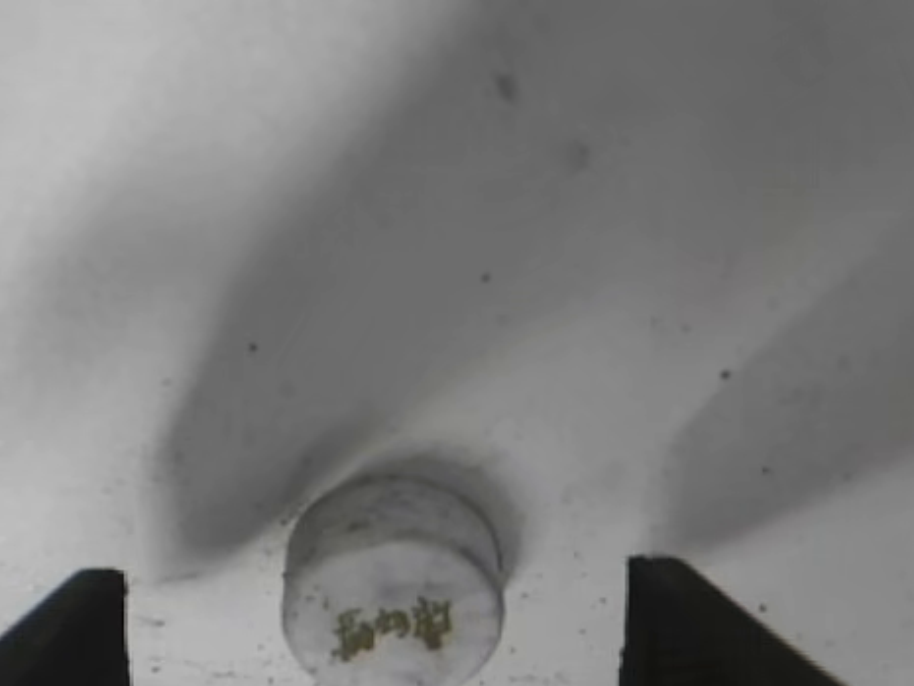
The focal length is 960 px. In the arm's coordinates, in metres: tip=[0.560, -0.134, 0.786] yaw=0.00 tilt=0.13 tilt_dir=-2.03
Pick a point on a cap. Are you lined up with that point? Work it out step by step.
Cap: pixel (392, 588)
Spot straight below the gripper: (381, 636)
Error right in the image ≈ 0.001 m
Error up in the image ≈ 0.007 m
Image right, in the arm's axes = (cos(yaw), sin(yaw)) = (cos(0.00), sin(0.00)) = (1.000, 0.000)
Image up, in the arm's axes = (-sin(yaw), cos(yaw)) = (0.000, 1.000)
Move = error right × image right + error up × image up = 0.001 × (1.000, 0.000) + 0.007 × (0.000, 1.000) = (0.001, 0.007) m
Goal = tip + move = (0.560, -0.134) + (0.001, 0.007) = (0.561, -0.127) m
Distance to move = √(0.001² + 0.007²) = 0.007 m
Lined up (within 0.02 m)? 0.007 < 0.02, so yes
